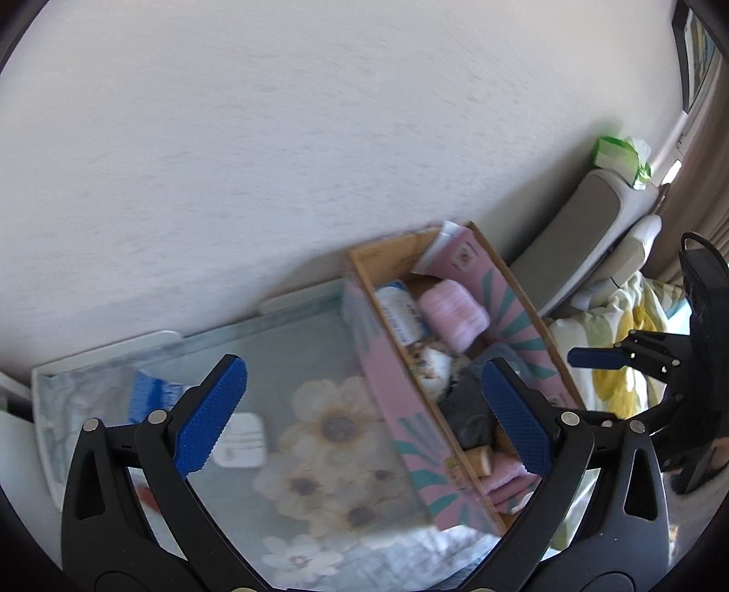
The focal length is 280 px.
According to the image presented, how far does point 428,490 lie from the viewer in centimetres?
23.1

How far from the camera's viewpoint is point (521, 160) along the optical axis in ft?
0.921

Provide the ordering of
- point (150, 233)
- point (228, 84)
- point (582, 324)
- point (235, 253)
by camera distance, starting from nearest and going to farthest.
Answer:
point (228, 84), point (150, 233), point (235, 253), point (582, 324)

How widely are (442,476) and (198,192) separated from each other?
0.309 metres

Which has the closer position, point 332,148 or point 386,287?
point 332,148

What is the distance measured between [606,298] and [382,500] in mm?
588

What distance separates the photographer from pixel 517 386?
8.0 cm

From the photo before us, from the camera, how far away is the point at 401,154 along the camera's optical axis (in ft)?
0.715

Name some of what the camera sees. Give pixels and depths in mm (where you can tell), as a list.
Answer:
- green-and-white pack (617, 154)
- grey cushion (587, 227): 339 mm
- flowered worktop (318, 460): 254 mm

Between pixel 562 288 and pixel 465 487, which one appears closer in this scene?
pixel 465 487

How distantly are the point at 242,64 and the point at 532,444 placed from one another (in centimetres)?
21.3

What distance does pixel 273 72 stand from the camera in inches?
4.83

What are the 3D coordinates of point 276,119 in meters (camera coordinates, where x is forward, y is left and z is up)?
(0.151, 0.056, 0.107)

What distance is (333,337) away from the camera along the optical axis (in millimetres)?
341

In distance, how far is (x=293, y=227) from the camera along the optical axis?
24.0cm

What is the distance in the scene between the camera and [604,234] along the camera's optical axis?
0.310m

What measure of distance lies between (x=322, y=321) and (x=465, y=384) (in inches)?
7.44

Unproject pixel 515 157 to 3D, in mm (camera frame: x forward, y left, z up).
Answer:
(273, -178, 152)
